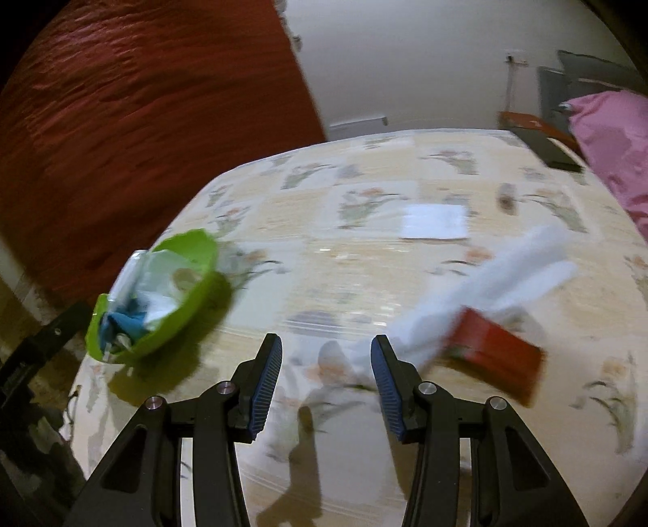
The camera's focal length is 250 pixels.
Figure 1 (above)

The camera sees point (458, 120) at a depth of 1200 mm.
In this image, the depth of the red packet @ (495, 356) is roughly 113 mm.
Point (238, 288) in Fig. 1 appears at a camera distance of 233 mm.
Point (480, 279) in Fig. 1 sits 146 mm from the camera.
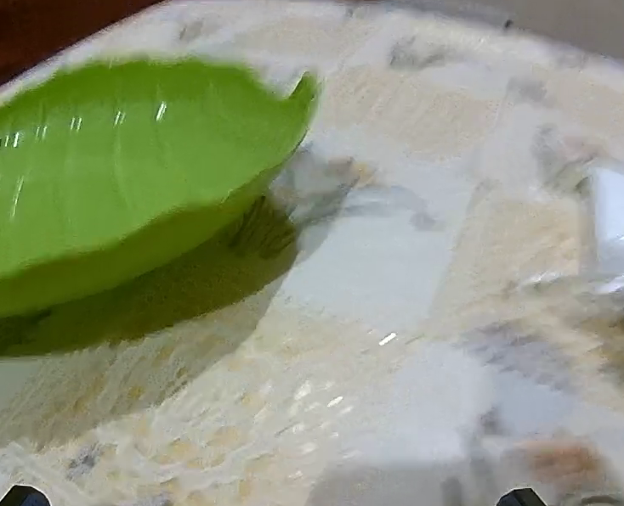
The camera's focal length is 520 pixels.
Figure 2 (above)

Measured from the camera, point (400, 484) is 125 mm away.
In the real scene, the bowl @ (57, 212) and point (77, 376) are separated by 89 mm, point to point.
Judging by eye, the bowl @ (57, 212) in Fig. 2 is 207 mm from the camera.
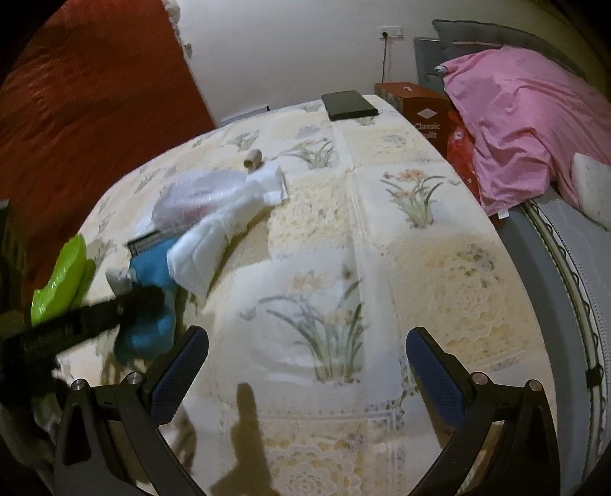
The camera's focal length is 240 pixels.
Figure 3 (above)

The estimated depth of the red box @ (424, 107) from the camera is 896 mm.
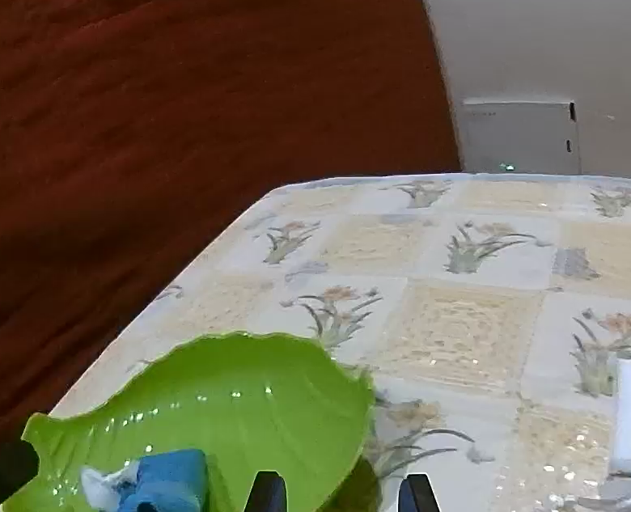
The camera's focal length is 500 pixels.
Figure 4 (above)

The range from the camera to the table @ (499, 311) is 316 mm.
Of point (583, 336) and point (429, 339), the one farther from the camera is point (429, 339).
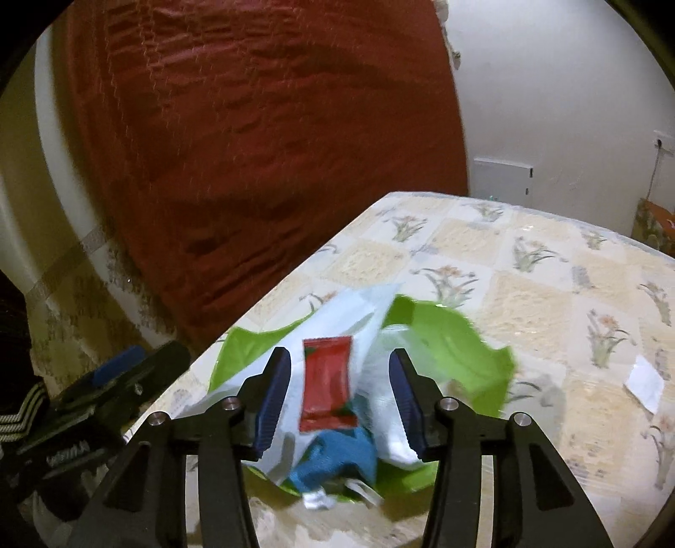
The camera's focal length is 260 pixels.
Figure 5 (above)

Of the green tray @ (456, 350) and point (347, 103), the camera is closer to the green tray @ (456, 350).
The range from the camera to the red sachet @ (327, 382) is 159 mm.
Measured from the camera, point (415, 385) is 87 mm away.
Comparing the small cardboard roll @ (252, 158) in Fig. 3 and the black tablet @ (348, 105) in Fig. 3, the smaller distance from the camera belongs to the small cardboard roll.
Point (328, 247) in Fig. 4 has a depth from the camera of 459 mm.
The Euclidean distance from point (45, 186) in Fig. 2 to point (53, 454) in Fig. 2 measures 139 mm.
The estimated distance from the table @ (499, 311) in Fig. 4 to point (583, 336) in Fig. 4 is 61 mm.
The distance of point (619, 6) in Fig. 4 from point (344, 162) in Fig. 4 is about 1066 mm.
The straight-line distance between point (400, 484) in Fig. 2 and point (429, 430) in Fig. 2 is 19 mm.
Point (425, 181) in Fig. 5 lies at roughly 1021 mm from the camera.
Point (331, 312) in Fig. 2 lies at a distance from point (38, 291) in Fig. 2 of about 91 mm.
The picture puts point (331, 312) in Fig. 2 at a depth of 170 mm.
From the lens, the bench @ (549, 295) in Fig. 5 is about 215 mm away.
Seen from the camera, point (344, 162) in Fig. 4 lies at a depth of 1142 mm.
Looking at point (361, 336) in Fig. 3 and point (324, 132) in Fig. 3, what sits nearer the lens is point (361, 336) in Fig. 3.
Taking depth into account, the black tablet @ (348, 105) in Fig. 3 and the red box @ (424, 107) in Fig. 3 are 927 mm apart.
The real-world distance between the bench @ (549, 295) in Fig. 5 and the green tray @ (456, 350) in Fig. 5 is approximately 144 mm.
